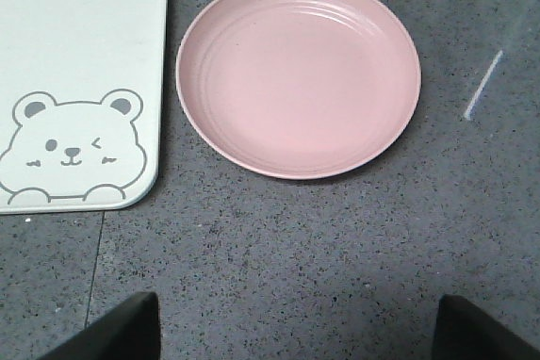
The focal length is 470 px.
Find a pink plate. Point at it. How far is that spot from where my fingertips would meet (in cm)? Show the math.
Where the fingertips would meet: at (302, 328), depth ~ 12.0 cm
Pink plate: at (298, 89), depth ~ 39.8 cm
Ahead = object depth - fingertip depth = 39.8 - 12.0 = 27.8 cm
Right of the fingertips ~ -0.3 cm
Down from the fingertips ~ -13.5 cm
Straight-line distance = sqrt(ahead**2 + right**2 + down**2) = sqrt(27.8**2 + (-0.3)**2 + (-13.5)**2) = 30.9 cm
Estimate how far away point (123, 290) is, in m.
0.342
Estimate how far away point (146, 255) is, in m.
0.351
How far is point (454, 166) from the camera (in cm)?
38.5
